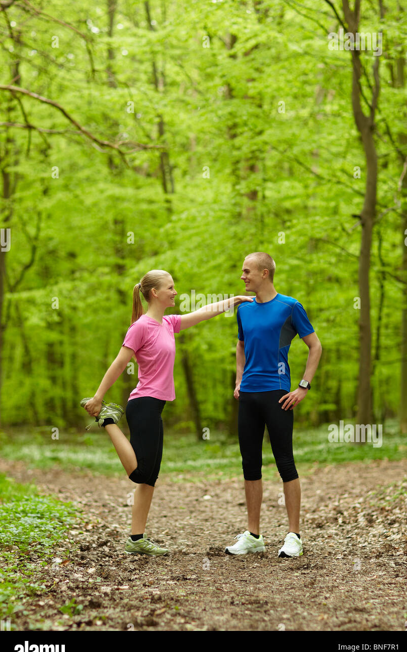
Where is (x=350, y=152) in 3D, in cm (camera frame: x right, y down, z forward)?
(365, -432, 1464)

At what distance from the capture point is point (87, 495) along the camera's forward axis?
840cm

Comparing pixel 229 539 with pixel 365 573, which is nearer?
pixel 365 573

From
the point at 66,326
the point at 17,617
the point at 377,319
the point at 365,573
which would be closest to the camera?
the point at 17,617

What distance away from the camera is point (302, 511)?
6912 millimetres

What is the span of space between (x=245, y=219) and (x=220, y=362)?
7074 mm

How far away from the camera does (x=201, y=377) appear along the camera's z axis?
1004 inches

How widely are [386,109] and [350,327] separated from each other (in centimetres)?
530

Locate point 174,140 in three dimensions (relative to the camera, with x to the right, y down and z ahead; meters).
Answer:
(-0.83, -5.38, 17.09)

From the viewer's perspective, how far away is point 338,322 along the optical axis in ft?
48.2

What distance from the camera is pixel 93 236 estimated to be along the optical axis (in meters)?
20.4

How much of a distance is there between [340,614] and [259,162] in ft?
40.3

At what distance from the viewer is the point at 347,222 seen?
527 inches

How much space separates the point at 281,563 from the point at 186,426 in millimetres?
17940

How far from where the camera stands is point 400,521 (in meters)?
5.58

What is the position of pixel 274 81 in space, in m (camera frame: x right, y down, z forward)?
(1.51, -5.21, 12.53)

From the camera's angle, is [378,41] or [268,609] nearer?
[268,609]

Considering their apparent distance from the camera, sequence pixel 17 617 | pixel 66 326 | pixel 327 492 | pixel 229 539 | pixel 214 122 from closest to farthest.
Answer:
pixel 17 617 < pixel 229 539 < pixel 327 492 < pixel 214 122 < pixel 66 326

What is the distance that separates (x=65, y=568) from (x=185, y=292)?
34.8ft

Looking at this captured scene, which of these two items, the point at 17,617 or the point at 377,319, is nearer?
the point at 17,617

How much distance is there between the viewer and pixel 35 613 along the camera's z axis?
321cm

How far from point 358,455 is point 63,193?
11.7m

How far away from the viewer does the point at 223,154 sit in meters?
14.4
